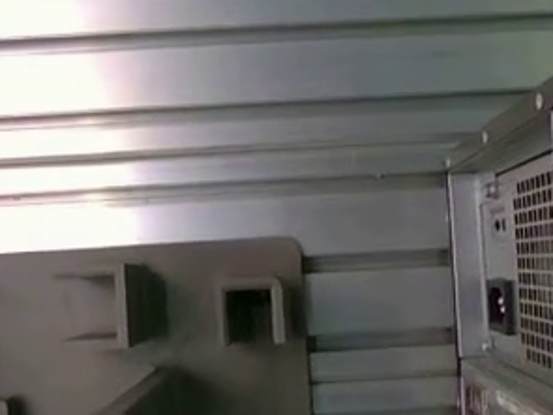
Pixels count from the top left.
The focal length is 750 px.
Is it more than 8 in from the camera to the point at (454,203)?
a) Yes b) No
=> a
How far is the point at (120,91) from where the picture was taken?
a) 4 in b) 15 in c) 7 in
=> b
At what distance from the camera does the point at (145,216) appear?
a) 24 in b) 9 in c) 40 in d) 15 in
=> d
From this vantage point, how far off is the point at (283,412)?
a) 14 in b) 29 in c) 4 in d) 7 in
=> a
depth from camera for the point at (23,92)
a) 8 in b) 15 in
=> b
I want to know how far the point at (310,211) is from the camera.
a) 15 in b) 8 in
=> a
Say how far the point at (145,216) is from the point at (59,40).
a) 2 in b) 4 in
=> b
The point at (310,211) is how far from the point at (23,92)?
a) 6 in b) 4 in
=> a
